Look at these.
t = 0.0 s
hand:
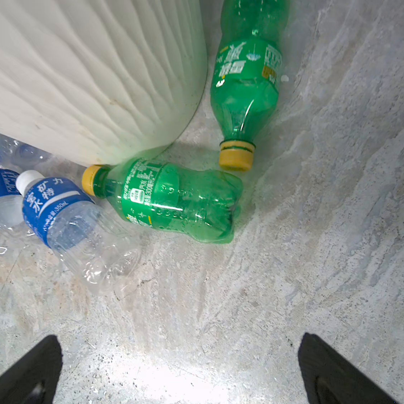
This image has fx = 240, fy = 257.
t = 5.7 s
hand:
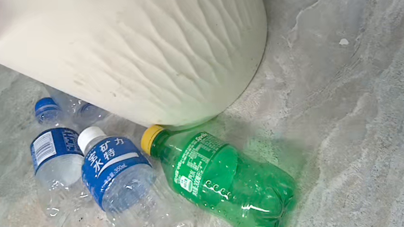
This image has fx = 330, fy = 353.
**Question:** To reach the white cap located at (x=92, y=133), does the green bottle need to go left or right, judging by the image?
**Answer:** left

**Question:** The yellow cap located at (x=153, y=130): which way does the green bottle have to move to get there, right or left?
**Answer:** left

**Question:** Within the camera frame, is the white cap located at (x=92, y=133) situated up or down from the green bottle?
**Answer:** up

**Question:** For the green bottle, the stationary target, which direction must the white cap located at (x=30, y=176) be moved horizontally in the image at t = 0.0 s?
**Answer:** right

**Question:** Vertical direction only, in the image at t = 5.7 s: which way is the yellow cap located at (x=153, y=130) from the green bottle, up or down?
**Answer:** up

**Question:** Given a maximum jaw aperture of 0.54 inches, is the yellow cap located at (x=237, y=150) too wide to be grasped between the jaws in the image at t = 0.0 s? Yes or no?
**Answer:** yes

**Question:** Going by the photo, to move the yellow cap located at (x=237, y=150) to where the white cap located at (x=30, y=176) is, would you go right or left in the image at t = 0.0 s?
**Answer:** left

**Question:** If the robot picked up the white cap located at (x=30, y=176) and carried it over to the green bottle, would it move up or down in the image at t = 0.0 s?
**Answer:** up

